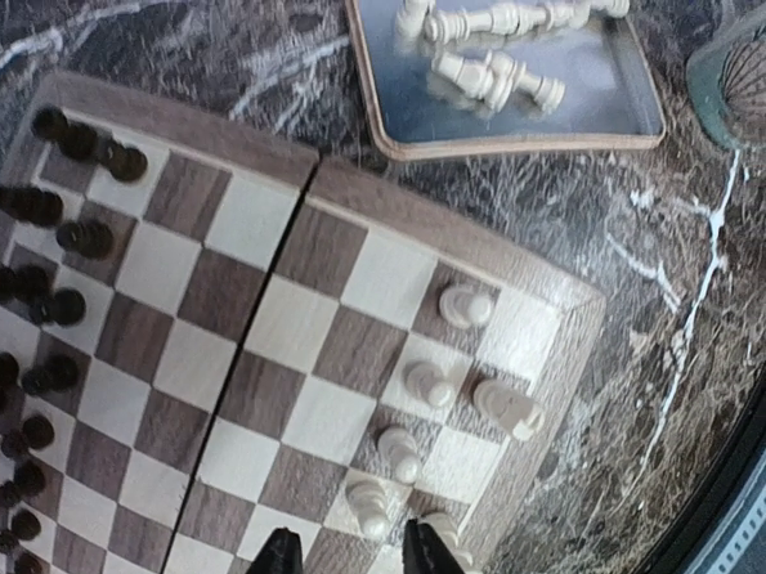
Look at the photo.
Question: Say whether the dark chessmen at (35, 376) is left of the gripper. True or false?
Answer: true

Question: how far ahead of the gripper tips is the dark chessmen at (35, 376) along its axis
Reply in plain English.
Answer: The fingertips would draw level with the dark chessmen at (35, 376) after a forward move of 2.2 in.

